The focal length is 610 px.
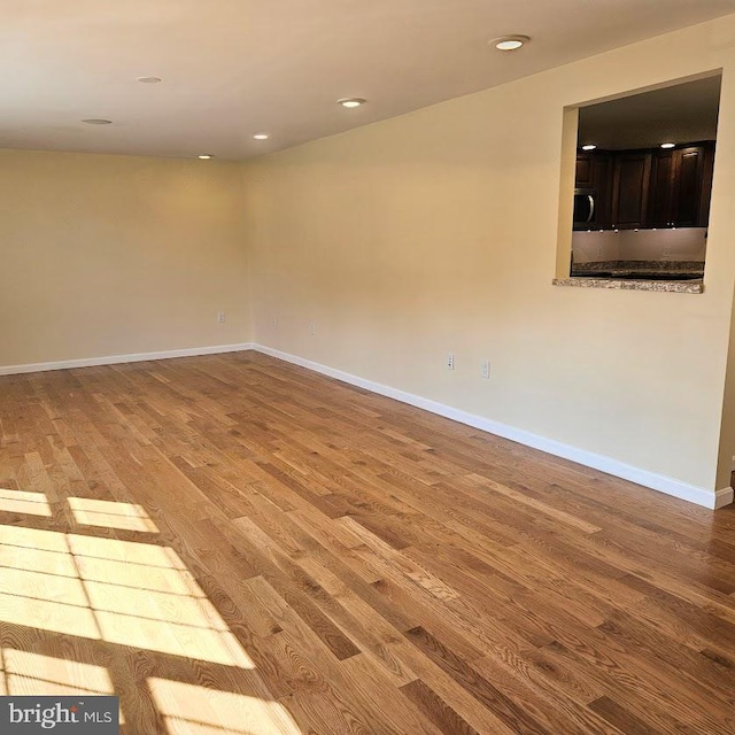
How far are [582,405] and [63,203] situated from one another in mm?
5603

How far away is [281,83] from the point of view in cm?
369

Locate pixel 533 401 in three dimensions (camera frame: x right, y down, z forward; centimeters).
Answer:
(108, 22, 399)

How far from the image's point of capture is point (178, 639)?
2.09m

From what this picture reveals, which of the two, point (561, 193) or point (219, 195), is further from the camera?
point (219, 195)

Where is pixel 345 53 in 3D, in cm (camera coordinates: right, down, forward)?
(-11, -161, 313)

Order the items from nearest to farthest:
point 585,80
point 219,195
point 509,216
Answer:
point 585,80 < point 509,216 < point 219,195

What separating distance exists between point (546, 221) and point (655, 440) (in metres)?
1.43

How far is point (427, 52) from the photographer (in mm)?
3164

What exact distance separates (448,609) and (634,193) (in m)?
5.16

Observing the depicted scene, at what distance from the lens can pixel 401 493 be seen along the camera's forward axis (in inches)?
130

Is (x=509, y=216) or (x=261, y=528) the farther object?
(x=509, y=216)

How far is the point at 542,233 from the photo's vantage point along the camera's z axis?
3.77 metres

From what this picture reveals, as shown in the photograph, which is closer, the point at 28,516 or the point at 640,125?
the point at 28,516

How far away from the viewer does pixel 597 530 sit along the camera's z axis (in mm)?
2857

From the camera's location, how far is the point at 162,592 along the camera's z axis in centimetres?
238

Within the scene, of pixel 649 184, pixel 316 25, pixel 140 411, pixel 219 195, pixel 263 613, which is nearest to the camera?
pixel 263 613

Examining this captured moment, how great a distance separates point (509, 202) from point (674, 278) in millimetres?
2239

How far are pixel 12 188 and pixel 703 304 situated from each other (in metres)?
6.27

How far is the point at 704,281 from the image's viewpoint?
2.96 meters

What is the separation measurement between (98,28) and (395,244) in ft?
9.04

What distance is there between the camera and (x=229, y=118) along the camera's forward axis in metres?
4.70

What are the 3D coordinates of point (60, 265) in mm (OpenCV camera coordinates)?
(-3267, -1081, 6508)
